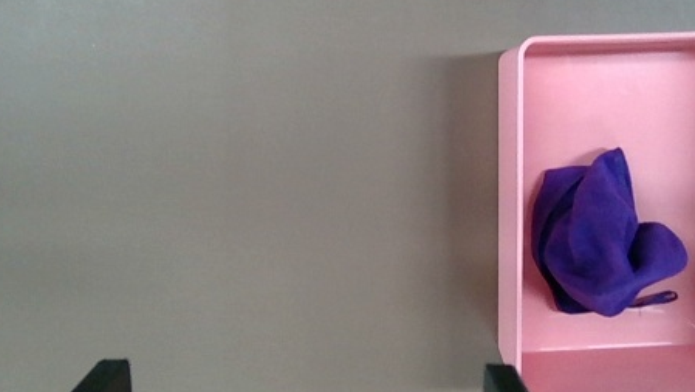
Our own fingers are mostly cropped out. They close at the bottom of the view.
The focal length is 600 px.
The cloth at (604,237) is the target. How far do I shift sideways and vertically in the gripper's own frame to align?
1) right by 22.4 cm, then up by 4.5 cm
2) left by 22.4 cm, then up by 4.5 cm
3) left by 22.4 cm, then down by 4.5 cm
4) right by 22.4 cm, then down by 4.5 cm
4)

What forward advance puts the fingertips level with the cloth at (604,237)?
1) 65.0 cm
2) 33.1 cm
2)

